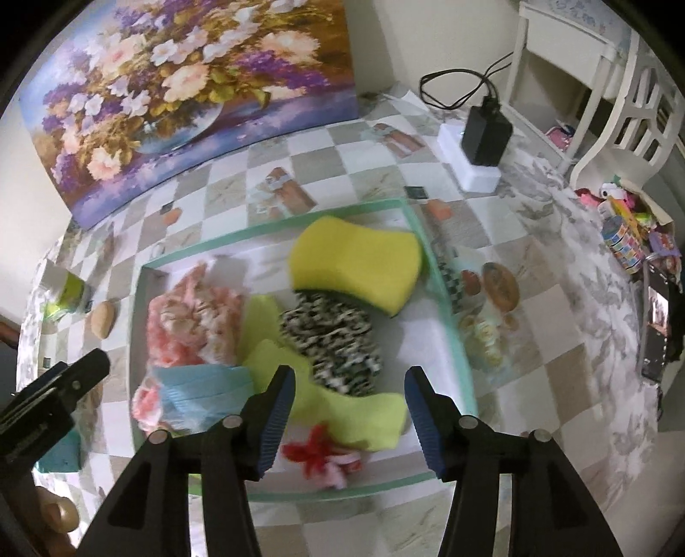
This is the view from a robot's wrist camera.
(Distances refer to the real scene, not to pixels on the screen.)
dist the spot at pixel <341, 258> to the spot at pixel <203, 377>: 130mm
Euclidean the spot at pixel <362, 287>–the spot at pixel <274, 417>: 122mm
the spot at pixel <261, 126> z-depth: 314mm
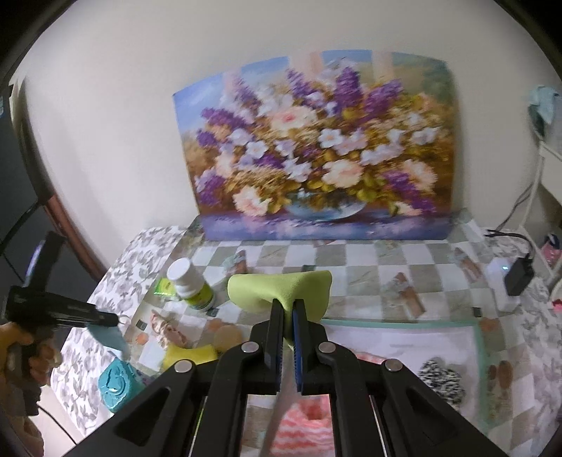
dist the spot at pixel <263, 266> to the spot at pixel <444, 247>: 391mm
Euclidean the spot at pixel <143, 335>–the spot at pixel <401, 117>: 655mm
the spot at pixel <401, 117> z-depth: 297mm
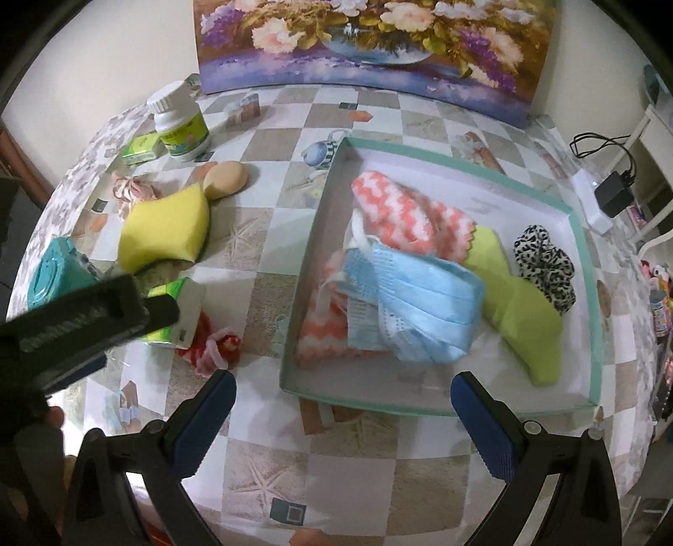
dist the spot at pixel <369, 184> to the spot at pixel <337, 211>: 37mm
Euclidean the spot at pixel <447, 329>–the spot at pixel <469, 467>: 129mm
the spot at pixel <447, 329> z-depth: 114mm
